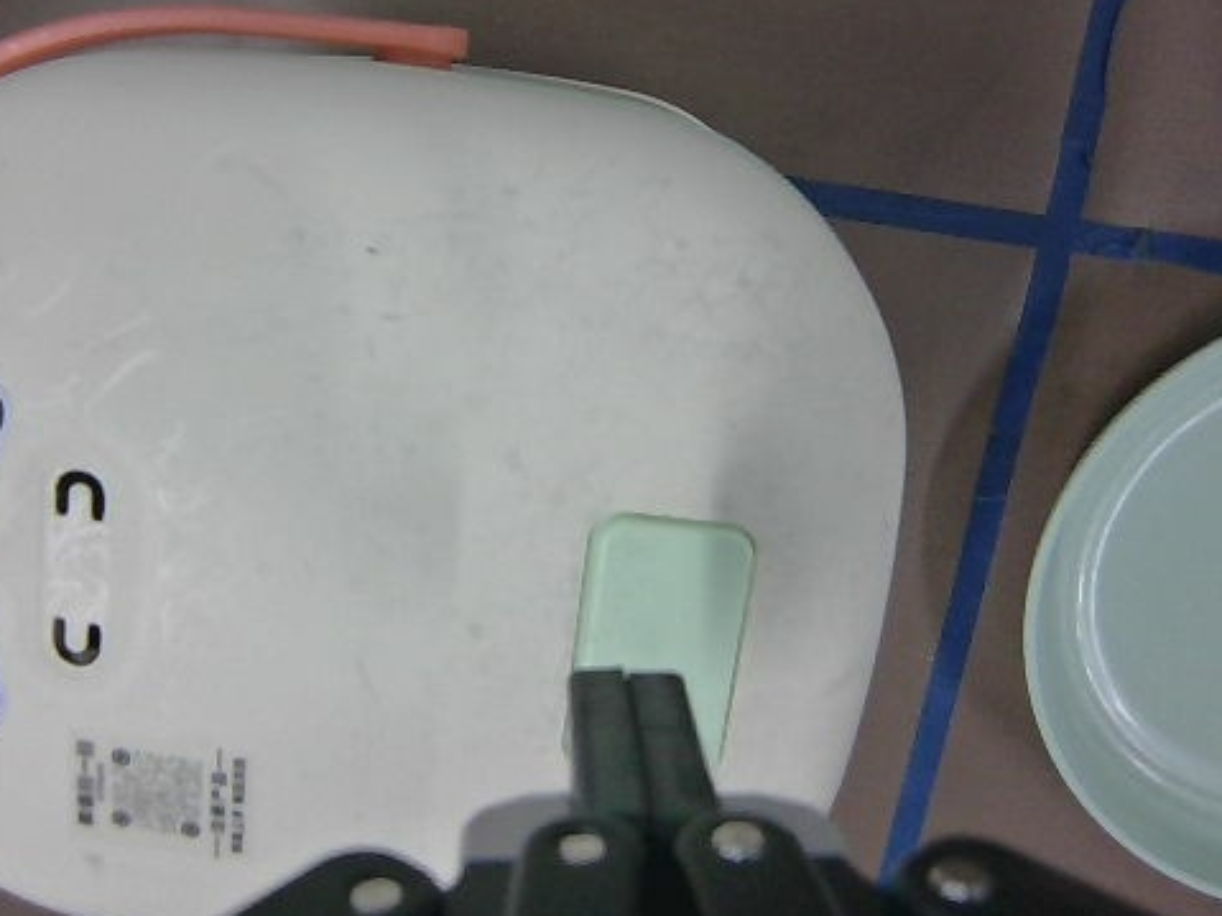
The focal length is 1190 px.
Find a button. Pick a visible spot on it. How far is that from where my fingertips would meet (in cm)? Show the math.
Where the fingertips would meet: pixel (625, 743), depth ≈ 16.0 cm
Button: pixel (669, 598), depth ≈ 18.4 cm
Ahead = object depth − fingertip depth = 18.4 − 16.0 = 2.4 cm
Right of the fingertips ≈ 0.9 cm
Down from the fingertips ≈ -1.4 cm
Total distance = √(ahead² + right² + down²) = √(2.4² + 0.9² + (-1.4)²) = 2.9 cm
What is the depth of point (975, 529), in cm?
37.4
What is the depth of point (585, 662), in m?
0.187
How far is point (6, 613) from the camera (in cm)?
19.3
